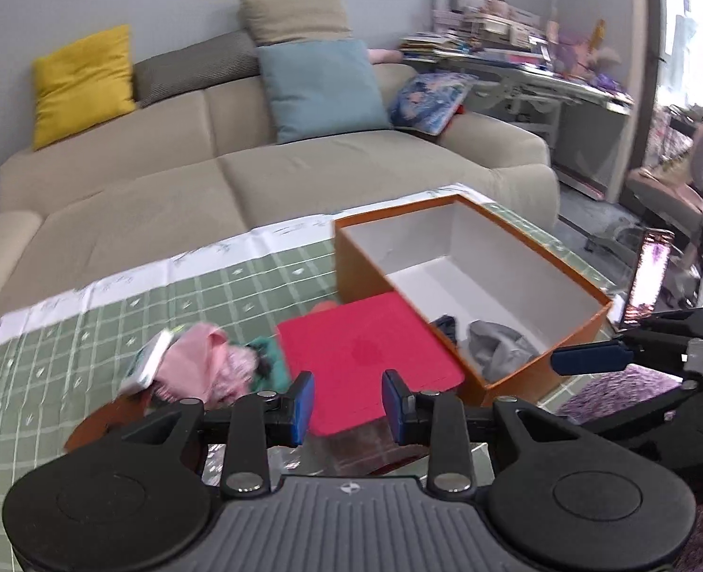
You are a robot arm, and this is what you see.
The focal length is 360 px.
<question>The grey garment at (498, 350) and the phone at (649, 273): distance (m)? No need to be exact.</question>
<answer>0.28</answer>
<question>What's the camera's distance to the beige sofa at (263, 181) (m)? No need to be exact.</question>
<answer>0.85</answer>
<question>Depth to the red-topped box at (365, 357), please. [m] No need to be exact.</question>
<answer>0.26</answer>
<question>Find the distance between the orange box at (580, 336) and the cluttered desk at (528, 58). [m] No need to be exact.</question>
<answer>1.22</answer>
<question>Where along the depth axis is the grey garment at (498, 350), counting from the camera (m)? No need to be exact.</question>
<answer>0.34</answer>
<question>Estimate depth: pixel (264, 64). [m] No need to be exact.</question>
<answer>1.07</answer>
